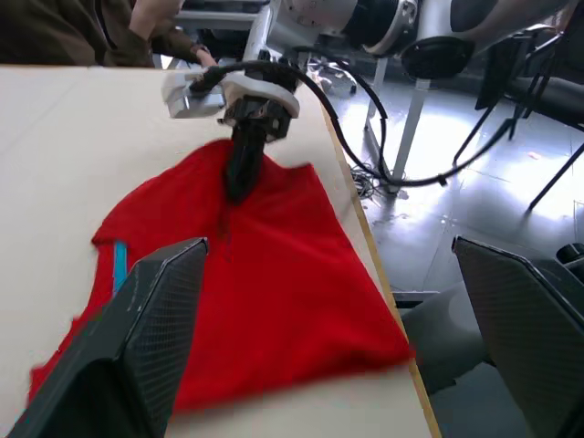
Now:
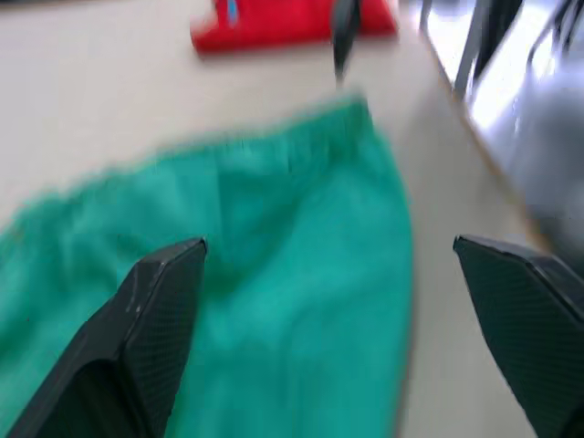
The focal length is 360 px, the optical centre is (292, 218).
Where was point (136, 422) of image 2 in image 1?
on the gripper
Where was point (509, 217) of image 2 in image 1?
[383, 298]
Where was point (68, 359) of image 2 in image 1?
on the gripper
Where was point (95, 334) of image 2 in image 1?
on the gripper
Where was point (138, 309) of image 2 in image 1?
on the gripper
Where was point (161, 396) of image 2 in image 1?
on the gripper
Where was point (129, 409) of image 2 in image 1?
on the gripper
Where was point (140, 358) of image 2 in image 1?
on the gripper
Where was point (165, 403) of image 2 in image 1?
on the gripper
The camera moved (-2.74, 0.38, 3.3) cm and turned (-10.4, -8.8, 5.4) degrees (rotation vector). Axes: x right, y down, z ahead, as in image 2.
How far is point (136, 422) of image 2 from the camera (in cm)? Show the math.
Match in image 1: it moves with the camera, so can't triangulate
Depth ≈ 6.3 cm
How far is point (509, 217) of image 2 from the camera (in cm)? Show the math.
Match in image 1: (383, 298)
Lens distortion: small
Without the rotation = (383, 298) rotated by (10.4, 8.8, -5.4) degrees = (446, 222)
Shift in x = 446 - 509 = -63 px
Pixels from centre = 446 - 292 = 154 px
Depth = (focal length × move right - pixels from centre × move ahead) / shift = (360 × (-2.74) - 154 × 3.3) / (-63) = (-986.4 - 508.2) / (-63) = -1494.6 / (-63) = 23.7 cm
